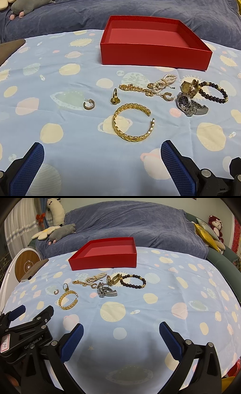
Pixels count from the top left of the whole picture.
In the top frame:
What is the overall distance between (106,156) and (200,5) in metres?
1.336

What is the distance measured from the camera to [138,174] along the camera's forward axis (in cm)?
14.4

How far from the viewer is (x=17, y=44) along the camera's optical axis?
1.269 feet

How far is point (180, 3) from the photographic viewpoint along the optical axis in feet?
3.008

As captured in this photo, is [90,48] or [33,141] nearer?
[33,141]

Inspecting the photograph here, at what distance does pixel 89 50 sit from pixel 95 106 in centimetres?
18.9

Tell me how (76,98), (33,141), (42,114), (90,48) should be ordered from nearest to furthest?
(33,141)
(42,114)
(76,98)
(90,48)

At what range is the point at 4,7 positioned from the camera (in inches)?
28.21

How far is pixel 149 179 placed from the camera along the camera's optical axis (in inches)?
5.53

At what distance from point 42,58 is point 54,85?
0.435 feet

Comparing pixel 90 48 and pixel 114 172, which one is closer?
pixel 114 172

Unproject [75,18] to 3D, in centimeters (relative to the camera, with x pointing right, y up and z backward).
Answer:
(-27.0, 50.4, -78.1)

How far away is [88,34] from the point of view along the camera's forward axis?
0.426 m

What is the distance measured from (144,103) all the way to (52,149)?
14.7 cm

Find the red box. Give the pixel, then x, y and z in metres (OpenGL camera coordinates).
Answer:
[154,55], at (0.069, 0.083, -0.275)

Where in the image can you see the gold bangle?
(133,122)

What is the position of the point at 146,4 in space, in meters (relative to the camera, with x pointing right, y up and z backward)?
(0.187, 0.606, -0.804)

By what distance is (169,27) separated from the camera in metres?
0.440

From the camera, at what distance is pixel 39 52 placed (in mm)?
347
